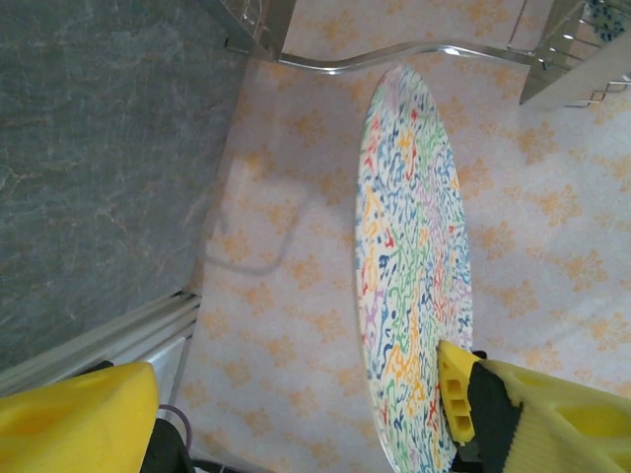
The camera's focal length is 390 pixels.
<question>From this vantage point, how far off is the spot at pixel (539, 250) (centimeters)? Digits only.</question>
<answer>54.0</answer>
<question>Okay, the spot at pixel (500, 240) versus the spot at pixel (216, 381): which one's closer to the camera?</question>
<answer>spot at pixel (500, 240)</answer>
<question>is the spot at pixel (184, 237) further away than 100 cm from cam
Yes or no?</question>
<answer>No.</answer>
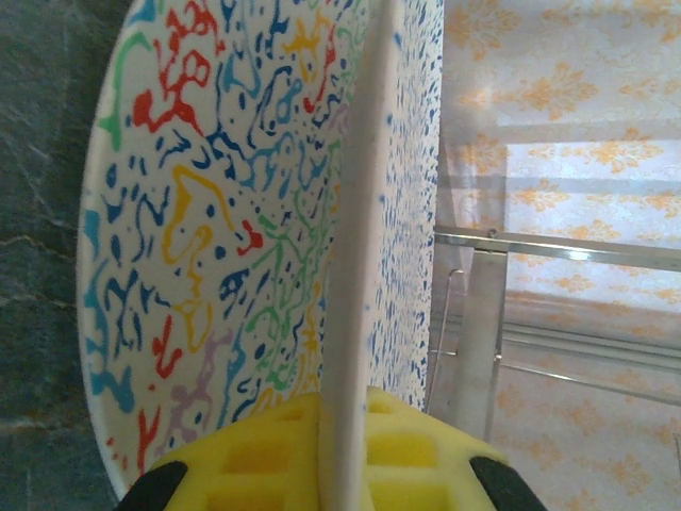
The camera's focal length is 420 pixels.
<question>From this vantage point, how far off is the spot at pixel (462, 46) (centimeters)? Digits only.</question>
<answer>32.7</answer>
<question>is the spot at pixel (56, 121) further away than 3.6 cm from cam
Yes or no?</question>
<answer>Yes.</answer>
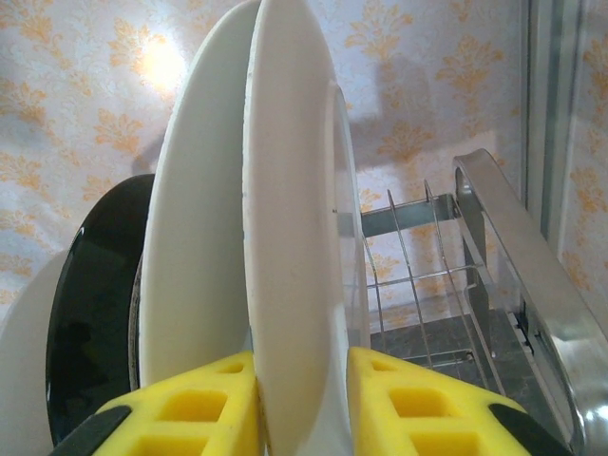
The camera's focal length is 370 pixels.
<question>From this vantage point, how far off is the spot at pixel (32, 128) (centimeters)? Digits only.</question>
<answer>39.4</answer>
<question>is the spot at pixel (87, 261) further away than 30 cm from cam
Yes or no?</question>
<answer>No.</answer>
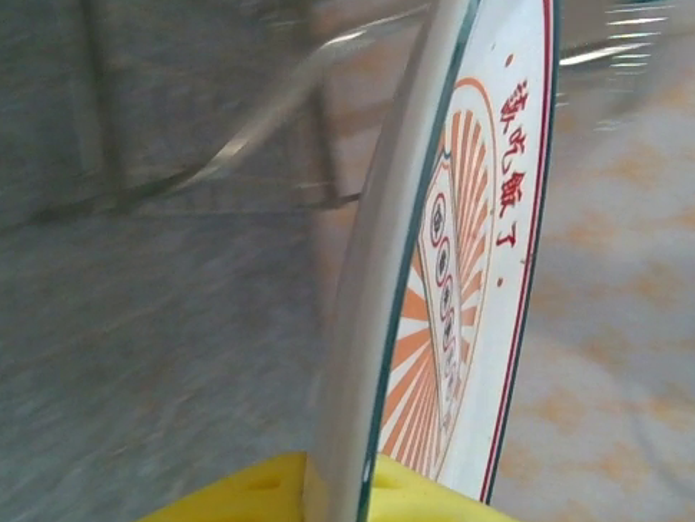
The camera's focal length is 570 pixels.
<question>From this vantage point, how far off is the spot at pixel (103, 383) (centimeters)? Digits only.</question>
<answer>40.8</answer>
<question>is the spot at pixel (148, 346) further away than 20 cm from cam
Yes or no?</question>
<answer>Yes.</answer>
